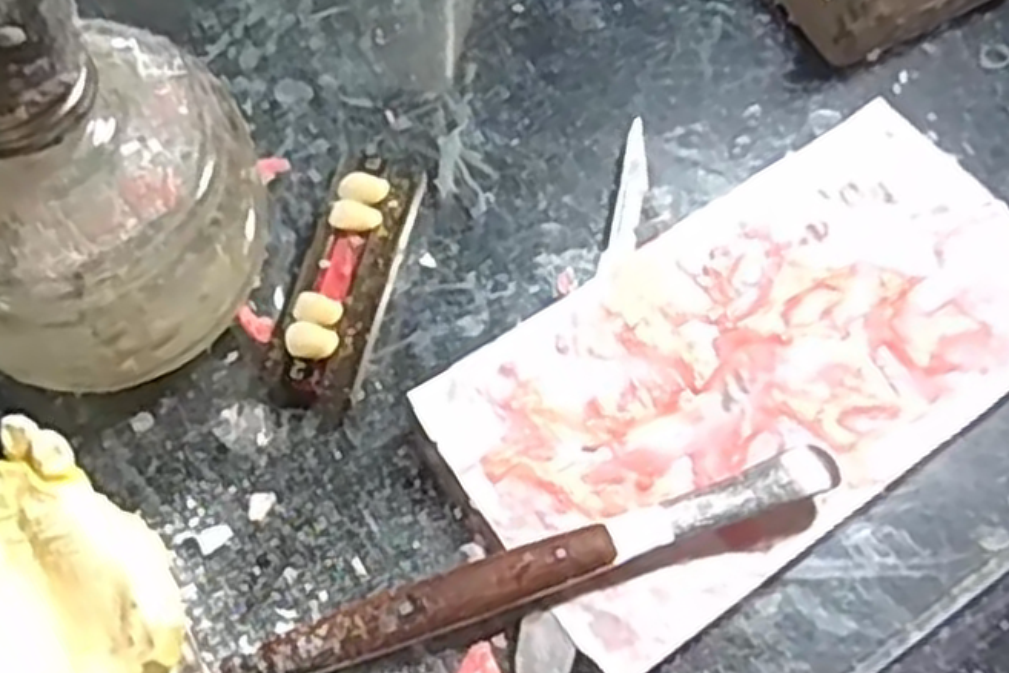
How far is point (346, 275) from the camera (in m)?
0.250
